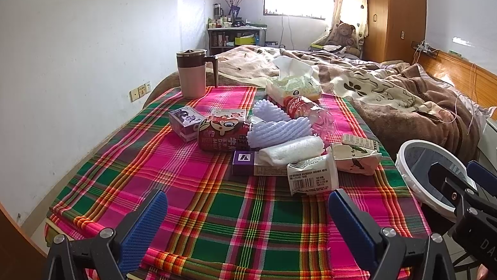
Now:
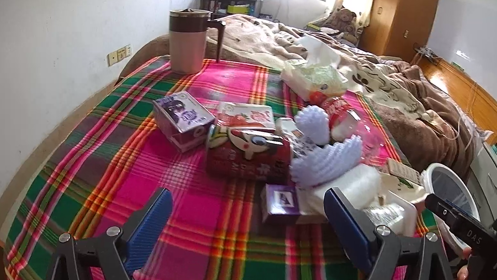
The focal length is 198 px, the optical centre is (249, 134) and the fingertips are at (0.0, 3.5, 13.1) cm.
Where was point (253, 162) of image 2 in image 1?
[225, 137]
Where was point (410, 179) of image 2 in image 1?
[364, 146]
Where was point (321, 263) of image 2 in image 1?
[271, 200]
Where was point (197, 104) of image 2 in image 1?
[196, 112]
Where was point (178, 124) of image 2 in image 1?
[183, 122]
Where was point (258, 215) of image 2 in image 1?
[230, 170]
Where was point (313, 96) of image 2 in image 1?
[285, 101]
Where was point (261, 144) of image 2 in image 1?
[230, 126]
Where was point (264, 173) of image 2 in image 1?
[233, 144]
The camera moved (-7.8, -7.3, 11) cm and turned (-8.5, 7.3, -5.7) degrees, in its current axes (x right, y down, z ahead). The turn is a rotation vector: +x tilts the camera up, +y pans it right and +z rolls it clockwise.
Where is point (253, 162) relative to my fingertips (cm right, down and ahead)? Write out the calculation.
In image 1: (225, 137)
Lens distortion: small
Corrected for the turn = (225, 137) rotated by (8.5, -7.3, 5.7) degrees = (200, 103)
Shift in y = 103 - 162 = -59 px
Pixels from centre = 103 - 134 = -31 px
Depth = (focal length × move down - pixels from centre × move ahead) / shift = (198 × (-7.3) - (-31) × 11) / (-59) = (-1445.4 - (-341)) / (-59) = -1104.4 / (-59) = 18.7 cm
Right of the camera = (x - centre x) × depth / focal length = (253 - 249) × 18.7 / 198 = 0.4 cm
Down from the camera = (y - centre y) × depth / focal length = (162 - 134) × 18.7 / 198 = 2.6 cm
From the fingertips = (right, down, depth) - fingertips = (0.4, 2.6, 18.7) - (0.0, 3.5, 13.1) = (0.4, -0.9, 5.6) cm
Would closing now pinch that exact spot? no
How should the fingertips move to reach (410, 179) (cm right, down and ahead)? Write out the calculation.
In image 1: (364, 146)
Lens distortion: too large to triangulate
Depth by eye ≈ 21.1 cm
Right of the camera ≈ 23.5 cm
Down from the camera ≈ 6.6 cm
From the fingertips = (right, down, depth) - fingertips = (23.5, 6.6, 21.1) - (0.0, 3.5, 13.1) = (23.5, 3.1, 8.0) cm
Would closing now pinch that exact spot? no
